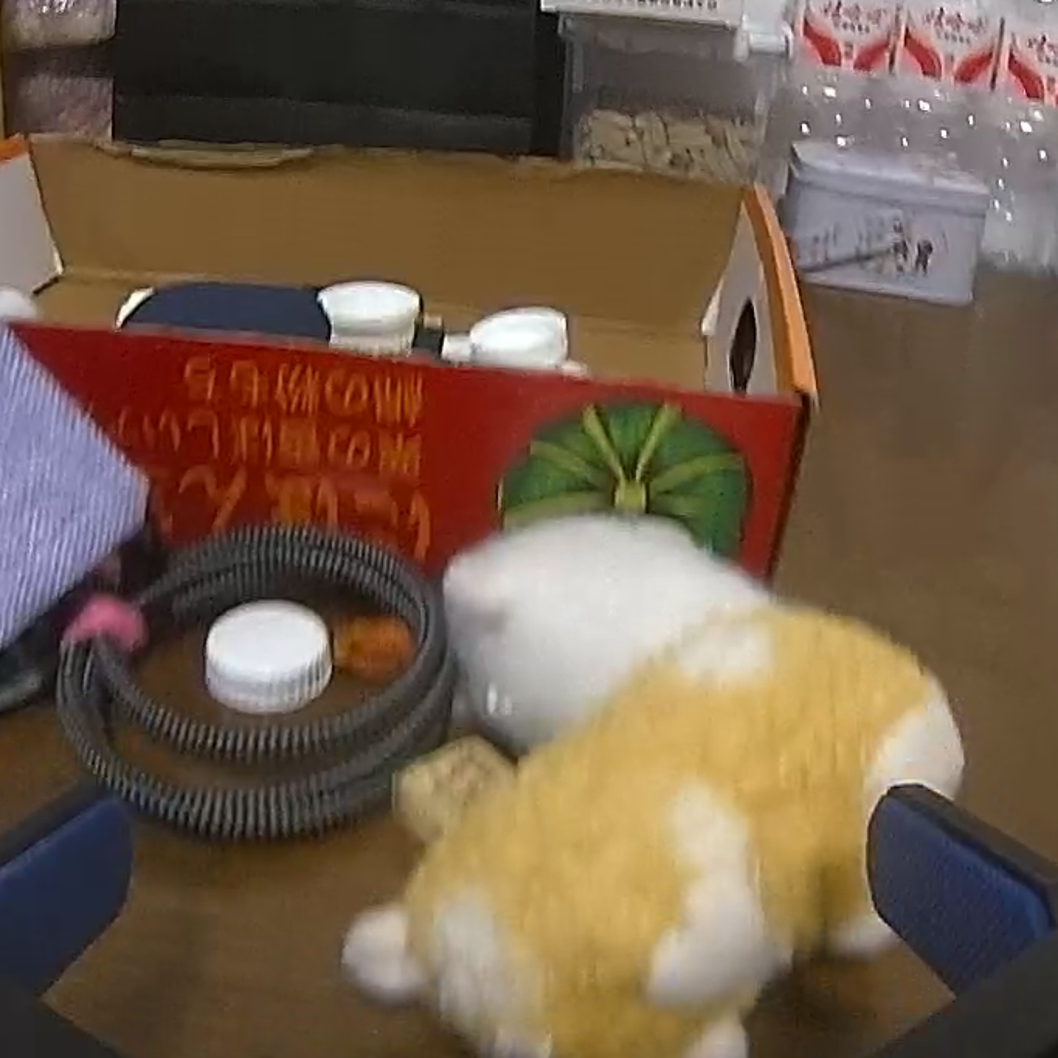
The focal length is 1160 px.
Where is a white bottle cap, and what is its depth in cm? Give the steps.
Pixel: (269, 653)
Edge pixels: (205, 657), (331, 657)
Apparent size = 331 - 205 = 126 px
Real size ≈ 2.9 cm
Distance from the camera = focal length · real size / apparent size = 1160 · 2.9 / 126 = 26.7 cm
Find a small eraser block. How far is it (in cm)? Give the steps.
Pixel: (424, 793)
Edge pixels: (400, 820), (491, 743)
Apparent size = √((491 - 400)² + (820 - 743)²) = 119 px
Real size ≈ 2.4 cm
Distance from the camera = focal length · real size / apparent size = 1160 · 2.4 / 119 = 23.4 cm
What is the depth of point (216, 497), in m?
0.29
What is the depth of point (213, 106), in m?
0.63
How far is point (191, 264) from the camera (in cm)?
49.8
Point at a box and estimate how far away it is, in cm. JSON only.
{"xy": [872, 219], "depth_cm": 56.3}
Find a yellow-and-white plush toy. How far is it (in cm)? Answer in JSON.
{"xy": [604, 912], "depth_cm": 15.2}
